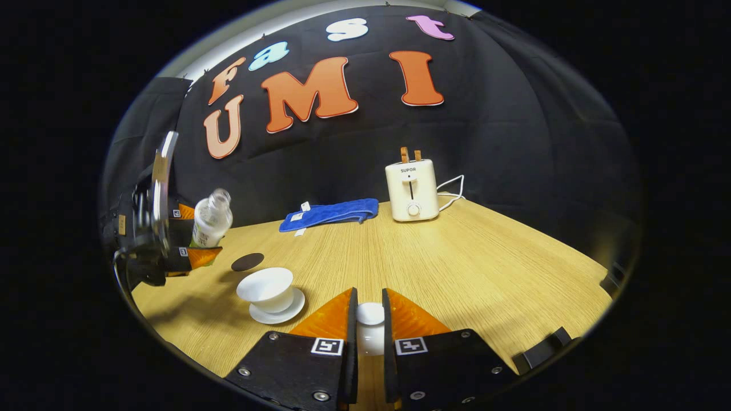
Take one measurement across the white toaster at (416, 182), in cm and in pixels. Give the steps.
Physical size ~ 12.1 cm
Edge pixels: (387, 187), (434, 180)
Apparent size = sqrt((434 - 387)**2 + (187 - 180)**2) = 48 px
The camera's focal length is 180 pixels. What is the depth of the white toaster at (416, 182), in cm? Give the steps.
Distance = focal length * physical size / apparent size = 180 * 12.1 / 48 = 45.4 cm
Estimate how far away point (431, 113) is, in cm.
56.1
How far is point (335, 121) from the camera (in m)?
0.611
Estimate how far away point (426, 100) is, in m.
0.539
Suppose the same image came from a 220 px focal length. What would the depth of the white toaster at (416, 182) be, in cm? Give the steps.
Distance = focal length * physical size / apparent size = 220 * 12.1 / 48 = 55.5 cm
